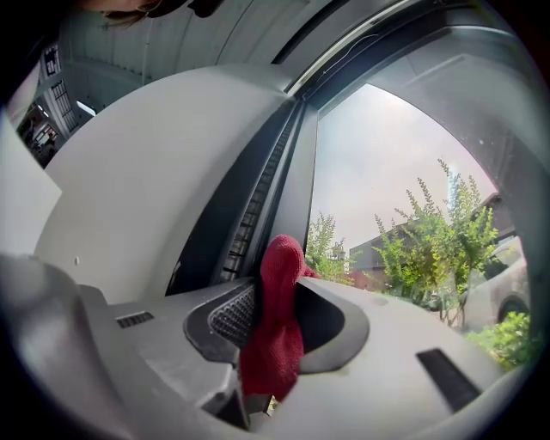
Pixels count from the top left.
what's the real distance the cloth at (275,317) to the surface at (230,160)
Around 20.3 centimeters.

Does the surface at (296,188) fall at a range of less than 40 centimeters from the camera?
Yes.

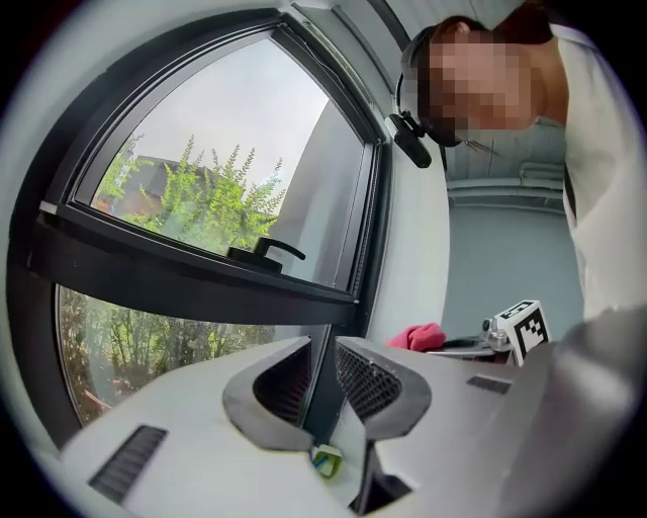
what's the real distance the cloth at (417,337) to the surface at (339,282)
Around 35.8 centimeters.

Does the surface at (382,158) fall at a range of less than 20 centimeters from the camera?
No.

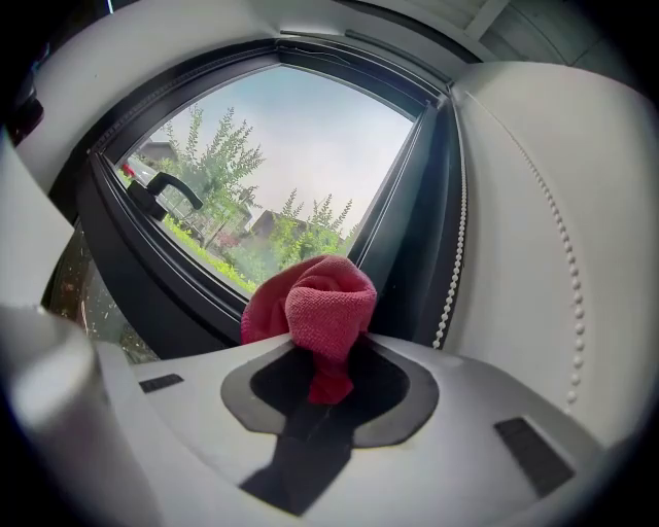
what's the real distance the surface at (283,341) to the surface at (342,371)
Around 4.2 centimeters.

Does the surface at (466,199) fall at a range of less than 5.8 centimeters from the camera?
No.

